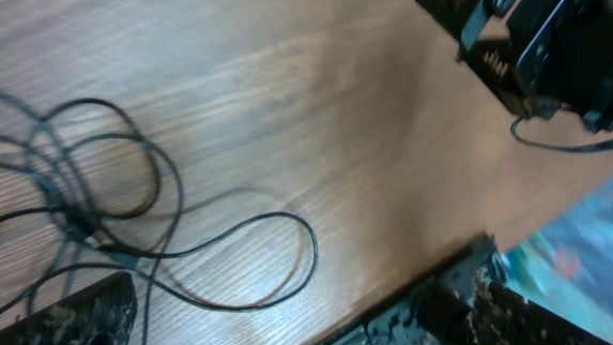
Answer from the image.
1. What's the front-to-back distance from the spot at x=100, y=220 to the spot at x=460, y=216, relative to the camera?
18.2 centimeters
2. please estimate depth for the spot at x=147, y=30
33.6 centimeters
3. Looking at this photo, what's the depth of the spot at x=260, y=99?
38.6 centimeters
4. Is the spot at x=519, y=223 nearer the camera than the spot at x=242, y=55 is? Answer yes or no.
no
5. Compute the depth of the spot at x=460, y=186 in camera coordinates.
51.7 centimeters
